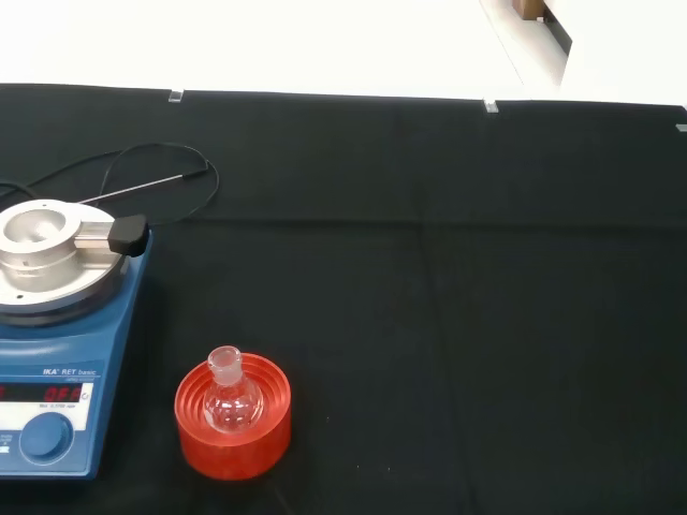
camera-to-point at (222, 251) distance:
29.6 inches
more distant of the point at (306, 400) / the point at (590, 52):
The point at (590, 52)
distance between the point at (222, 251) and the point at (590, 480):
17.4 inches
more distant: the point at (590, 480) or the point at (566, 372):
The point at (566, 372)
